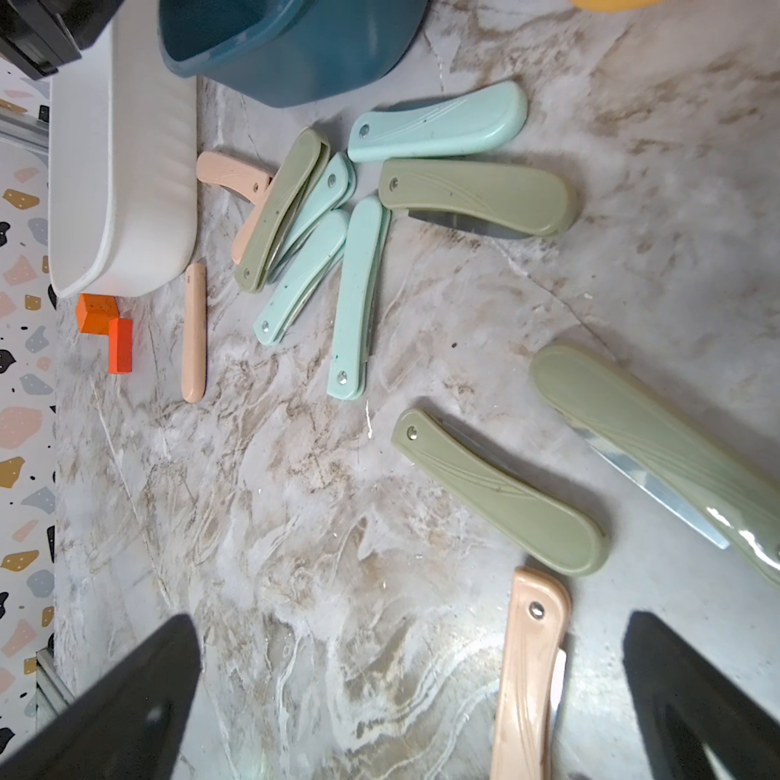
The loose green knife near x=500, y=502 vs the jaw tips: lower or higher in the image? higher
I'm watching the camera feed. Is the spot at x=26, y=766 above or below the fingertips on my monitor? below
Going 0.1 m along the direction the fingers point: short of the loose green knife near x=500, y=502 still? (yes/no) no
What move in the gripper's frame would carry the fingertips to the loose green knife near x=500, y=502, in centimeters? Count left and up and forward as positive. (-3.2, -2.4, 6.9)
